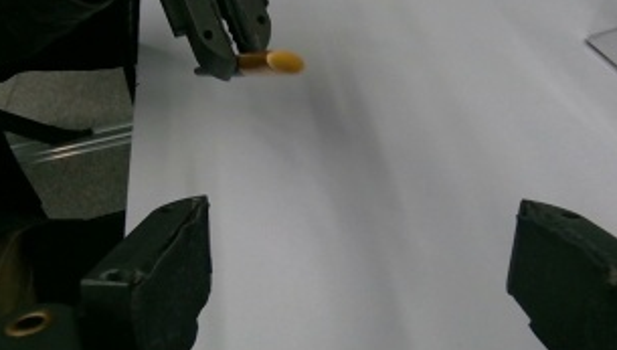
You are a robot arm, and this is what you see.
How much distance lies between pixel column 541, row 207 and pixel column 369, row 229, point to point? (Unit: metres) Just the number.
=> 0.146
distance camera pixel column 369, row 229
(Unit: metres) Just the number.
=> 0.230
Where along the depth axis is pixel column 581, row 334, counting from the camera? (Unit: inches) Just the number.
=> 2.8
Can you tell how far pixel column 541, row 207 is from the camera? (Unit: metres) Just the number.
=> 0.087
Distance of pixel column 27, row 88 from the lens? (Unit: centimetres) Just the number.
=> 130.5
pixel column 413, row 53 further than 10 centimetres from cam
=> yes
